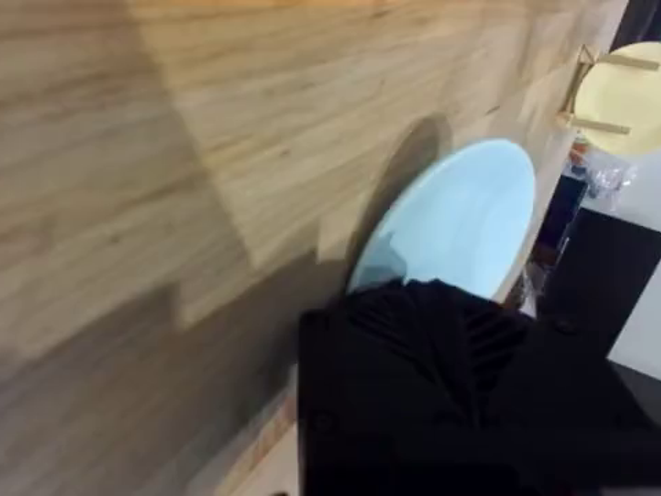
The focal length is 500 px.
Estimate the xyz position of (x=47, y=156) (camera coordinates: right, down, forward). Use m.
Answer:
(-0.040, -0.013, 0.068)

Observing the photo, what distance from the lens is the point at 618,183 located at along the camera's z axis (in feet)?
7.589

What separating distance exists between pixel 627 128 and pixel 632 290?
6.342ft

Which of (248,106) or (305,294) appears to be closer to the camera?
(248,106)

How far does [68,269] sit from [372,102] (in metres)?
0.106

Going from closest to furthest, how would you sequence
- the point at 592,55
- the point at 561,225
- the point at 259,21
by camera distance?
1. the point at 259,21
2. the point at 592,55
3. the point at 561,225

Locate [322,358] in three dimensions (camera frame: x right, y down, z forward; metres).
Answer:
(-0.002, 0.033, 0.147)

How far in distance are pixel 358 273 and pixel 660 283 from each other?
8.623 ft

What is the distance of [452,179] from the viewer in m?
0.193

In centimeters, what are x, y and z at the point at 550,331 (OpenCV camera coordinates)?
(7.0, 2.7, 16.7)

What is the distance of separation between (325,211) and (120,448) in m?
0.085

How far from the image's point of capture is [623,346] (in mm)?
2477

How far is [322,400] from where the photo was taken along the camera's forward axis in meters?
0.133

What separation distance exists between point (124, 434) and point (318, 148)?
0.278 ft

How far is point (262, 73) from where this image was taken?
10.3cm

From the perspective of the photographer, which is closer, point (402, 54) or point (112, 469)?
point (112, 469)

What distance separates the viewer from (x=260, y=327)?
0.469 ft

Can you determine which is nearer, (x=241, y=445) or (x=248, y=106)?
(x=248, y=106)

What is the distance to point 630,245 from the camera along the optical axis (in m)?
2.210

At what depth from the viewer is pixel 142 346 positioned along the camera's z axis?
10.0 centimetres

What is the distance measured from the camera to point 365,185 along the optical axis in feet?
0.567

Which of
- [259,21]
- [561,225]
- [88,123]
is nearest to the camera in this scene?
[88,123]

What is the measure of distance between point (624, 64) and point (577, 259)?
6.326 ft
